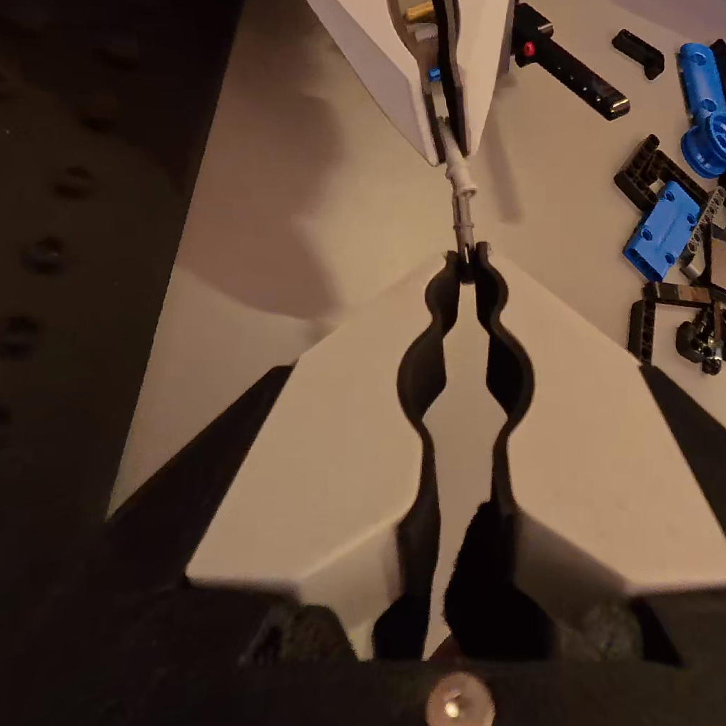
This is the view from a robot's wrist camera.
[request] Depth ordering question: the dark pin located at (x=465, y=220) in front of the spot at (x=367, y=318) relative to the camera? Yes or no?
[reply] no
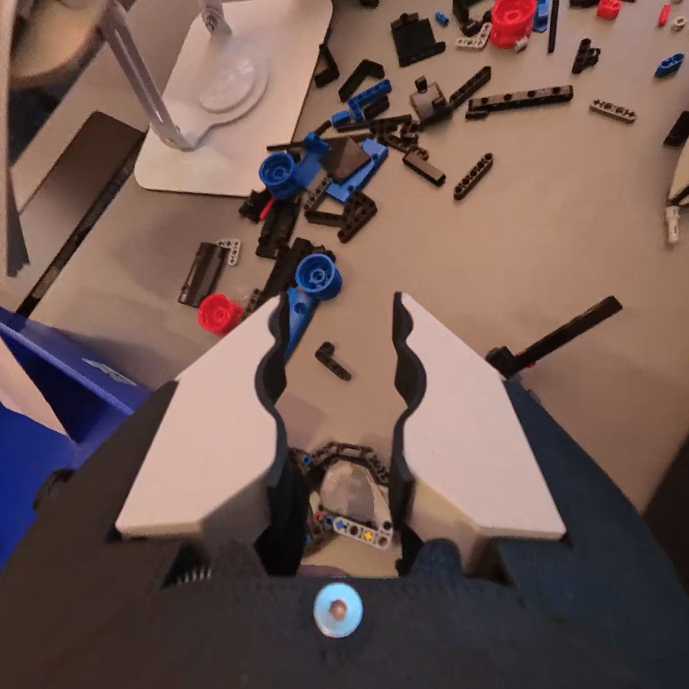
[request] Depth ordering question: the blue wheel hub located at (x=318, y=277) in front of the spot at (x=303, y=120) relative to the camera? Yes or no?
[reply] yes
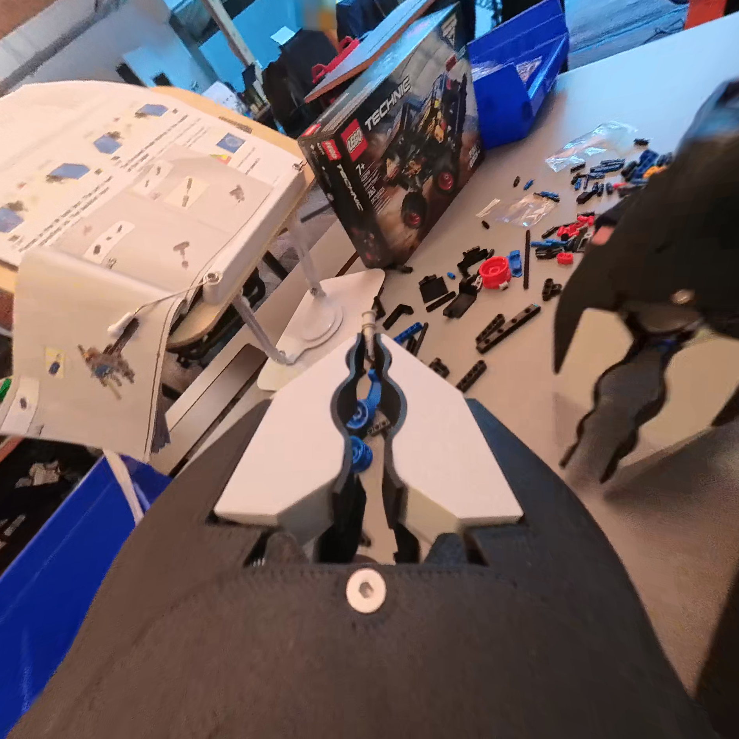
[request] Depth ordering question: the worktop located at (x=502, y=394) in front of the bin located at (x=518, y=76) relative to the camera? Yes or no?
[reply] yes
